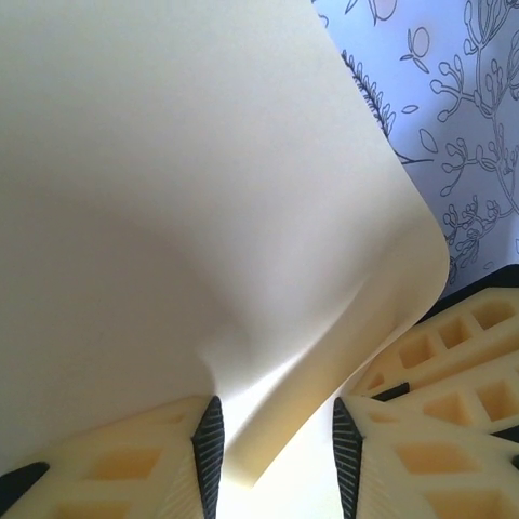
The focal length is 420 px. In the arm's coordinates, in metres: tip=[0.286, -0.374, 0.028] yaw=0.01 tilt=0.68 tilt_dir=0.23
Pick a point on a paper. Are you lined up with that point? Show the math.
Paper: pixel (173, 210)
Going straight down, the gripper lands at: (253, 392)
Error right in the picture ≈ -0.017 m
Error up in the picture ≈ 0.046 m
Picture right, in the arm's axes = (cos(yaw), sin(yaw)) = (cos(0.01), sin(0.01)) = (1.000, 0.010)
Picture up, in the arm's axes = (-sin(yaw), cos(yaw)) = (-0.010, 1.000)
Move = error right * picture right + error up * picture up = -0.017 * (1.000, 0.010) + 0.046 * (-0.010, 1.000) = (-0.017, 0.046) m
Goal = tip + move = (0.286, -0.374) + (-0.017, 0.046) = (0.269, -0.328) m
Distance to move = sqrt((-0.017)^2 + 0.046^2) = 0.049 m
Lined up (within 0.02 m)? 0.049 >= 0.02, so no
